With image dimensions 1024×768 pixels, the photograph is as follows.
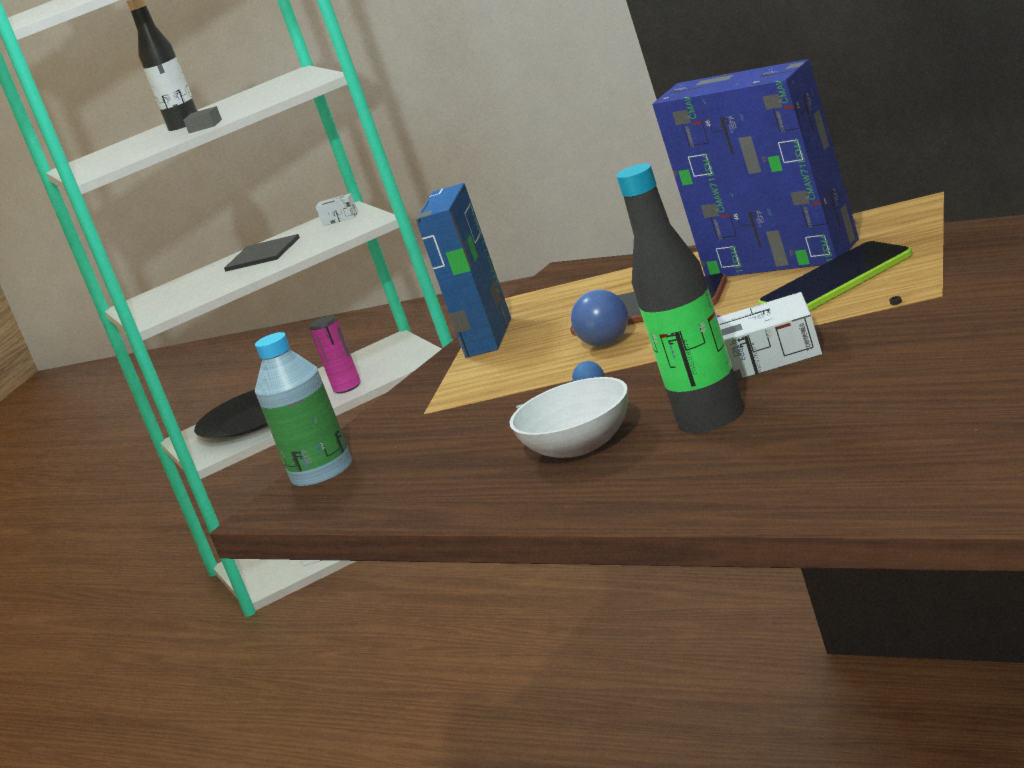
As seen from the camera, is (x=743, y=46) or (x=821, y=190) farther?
(x=743, y=46)

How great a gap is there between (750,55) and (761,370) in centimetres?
72.8

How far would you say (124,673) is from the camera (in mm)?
3477

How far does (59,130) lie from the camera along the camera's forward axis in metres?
5.12

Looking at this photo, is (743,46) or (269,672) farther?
(269,672)

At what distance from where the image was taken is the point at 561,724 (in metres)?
2.84

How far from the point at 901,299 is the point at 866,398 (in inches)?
7.94

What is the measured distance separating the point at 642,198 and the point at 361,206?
2.06 metres

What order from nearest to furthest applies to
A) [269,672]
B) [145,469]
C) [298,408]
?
[298,408] < [269,672] < [145,469]

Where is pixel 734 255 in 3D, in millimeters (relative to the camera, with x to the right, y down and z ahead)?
(227, -131, 2032)

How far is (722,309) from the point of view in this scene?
6.445ft

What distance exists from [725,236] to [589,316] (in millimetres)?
184

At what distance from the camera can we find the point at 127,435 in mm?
4707

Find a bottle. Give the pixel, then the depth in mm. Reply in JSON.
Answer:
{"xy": [678, 312], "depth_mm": 1663}

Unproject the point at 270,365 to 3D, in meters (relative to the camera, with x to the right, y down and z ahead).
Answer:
(-0.226, -0.017, 1.863)

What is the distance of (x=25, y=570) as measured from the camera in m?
4.10

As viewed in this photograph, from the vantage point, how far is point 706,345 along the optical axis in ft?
5.50

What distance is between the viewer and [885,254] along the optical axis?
1934mm
